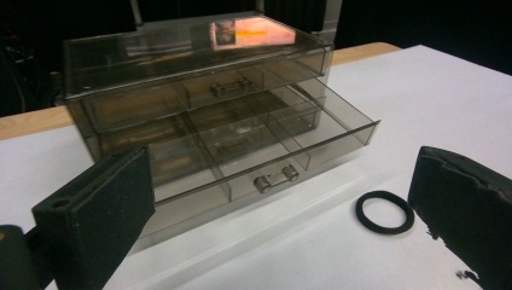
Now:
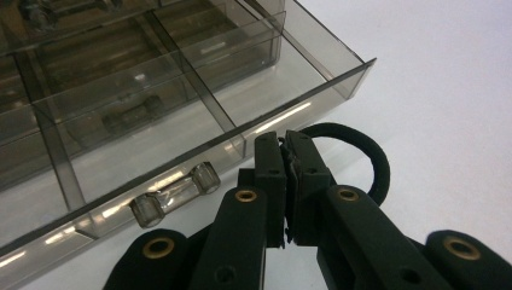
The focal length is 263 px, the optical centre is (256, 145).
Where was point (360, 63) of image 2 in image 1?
[370, 122]
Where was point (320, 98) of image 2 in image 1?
[348, 139]
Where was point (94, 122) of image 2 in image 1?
[214, 151]
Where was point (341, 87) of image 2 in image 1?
[359, 136]
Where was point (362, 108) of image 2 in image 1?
[375, 156]
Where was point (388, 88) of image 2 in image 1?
[392, 146]
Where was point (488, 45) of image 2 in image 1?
[463, 122]
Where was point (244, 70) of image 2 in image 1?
[296, 130]
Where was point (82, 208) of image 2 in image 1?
[238, 174]
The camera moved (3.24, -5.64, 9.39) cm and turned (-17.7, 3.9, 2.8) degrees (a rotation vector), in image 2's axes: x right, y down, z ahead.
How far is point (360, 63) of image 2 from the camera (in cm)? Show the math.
In image 1: (370, 122)
Lens distortion: small
Without the rotation = (370, 122) rotated by (17.7, -3.9, -2.8) degrees = (354, 31)
Disparity in y = 31 - 63 = -32 px
Pixels from centre = 31 - 145 = -114 px
Depth = (focal length × move down - pixels from centre × move ahead) / disparity = (263 × (-5.64) - (-114) × 9.39) / (-32) = (-1483.32 - (-1070.46)) / (-32) = -412.86 / (-32) = 12.9 cm
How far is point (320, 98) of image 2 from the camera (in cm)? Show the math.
In image 1: (348, 139)
Lens distortion: small
Without the rotation = (348, 139) rotated by (17.7, -3.9, -2.8) degrees = (331, 51)
Disparity in y = 51 - 98 = -47 px
Pixels from centre = 51 - 145 = -94 px
Depth = (focal length × move down - pixels from centre × move ahead) / disparity = (263 × (-5.64) - (-94) × 9.39) / (-47) = (-1483.32 - (-882.66)) / (-47) = -600.66 / (-47) = 12.8 cm
